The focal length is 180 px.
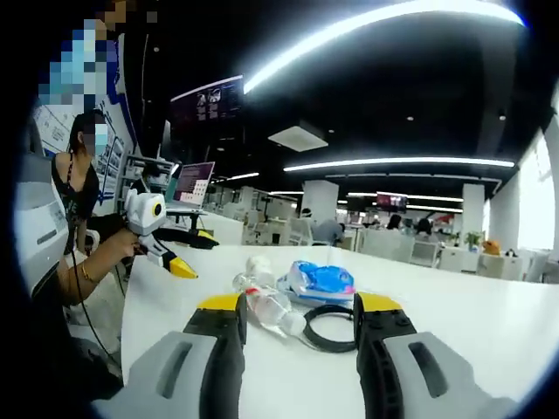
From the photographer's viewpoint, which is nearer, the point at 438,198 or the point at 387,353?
the point at 387,353

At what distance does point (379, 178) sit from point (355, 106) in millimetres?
2862

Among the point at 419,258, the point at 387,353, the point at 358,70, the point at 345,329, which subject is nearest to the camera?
the point at 387,353

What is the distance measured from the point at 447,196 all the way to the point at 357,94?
423.3cm

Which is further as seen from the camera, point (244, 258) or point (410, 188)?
point (410, 188)

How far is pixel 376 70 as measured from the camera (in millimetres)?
1716

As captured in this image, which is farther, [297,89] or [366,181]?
[366,181]

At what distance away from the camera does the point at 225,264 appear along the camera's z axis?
1.821 ft

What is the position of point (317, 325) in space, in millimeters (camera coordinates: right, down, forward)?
(36, 203, 290)

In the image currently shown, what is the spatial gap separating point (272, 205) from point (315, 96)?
3.39 m

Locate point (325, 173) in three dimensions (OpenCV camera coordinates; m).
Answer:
(0.810, -1.146, 5.274)

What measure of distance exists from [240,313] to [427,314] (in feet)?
1.47

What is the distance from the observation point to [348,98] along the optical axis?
2471 mm

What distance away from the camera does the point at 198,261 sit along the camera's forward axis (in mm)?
521

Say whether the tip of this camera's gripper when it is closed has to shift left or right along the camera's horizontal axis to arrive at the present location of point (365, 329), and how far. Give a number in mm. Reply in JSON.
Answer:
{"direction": "right", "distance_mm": 19}

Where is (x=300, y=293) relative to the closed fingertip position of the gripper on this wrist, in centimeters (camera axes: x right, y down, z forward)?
(-0.4, 10.5, 21.6)

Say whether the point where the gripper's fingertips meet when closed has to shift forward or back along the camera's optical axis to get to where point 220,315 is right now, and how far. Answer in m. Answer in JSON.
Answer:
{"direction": "back", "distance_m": 0.050}

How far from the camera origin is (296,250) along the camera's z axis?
104.0cm

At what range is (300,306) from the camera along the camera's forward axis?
35.9 cm

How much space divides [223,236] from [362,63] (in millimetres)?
2824

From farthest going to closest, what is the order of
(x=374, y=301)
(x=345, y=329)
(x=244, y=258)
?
(x=244, y=258), (x=345, y=329), (x=374, y=301)

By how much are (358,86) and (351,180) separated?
3314 mm

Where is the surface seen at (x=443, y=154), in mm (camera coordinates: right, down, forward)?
(3412, -1375, 3199)

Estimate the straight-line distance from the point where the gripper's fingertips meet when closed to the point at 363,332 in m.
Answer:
0.06

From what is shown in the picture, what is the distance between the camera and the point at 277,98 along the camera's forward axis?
2722 millimetres

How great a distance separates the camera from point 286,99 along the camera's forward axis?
2.73 m

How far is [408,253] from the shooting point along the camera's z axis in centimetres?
139.2
